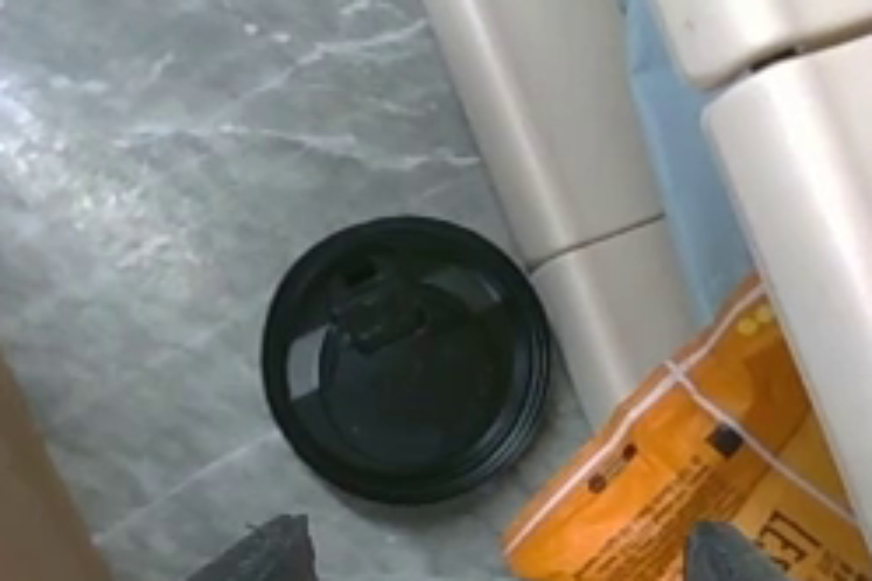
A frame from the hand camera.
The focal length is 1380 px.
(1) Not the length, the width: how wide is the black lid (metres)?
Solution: 0.092 meters, roughly.
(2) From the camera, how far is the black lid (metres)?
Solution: Roughly 0.446 meters.
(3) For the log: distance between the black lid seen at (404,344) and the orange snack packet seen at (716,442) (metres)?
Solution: Close to 0.107 meters.
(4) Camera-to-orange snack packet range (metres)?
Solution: 0.412 meters or so.
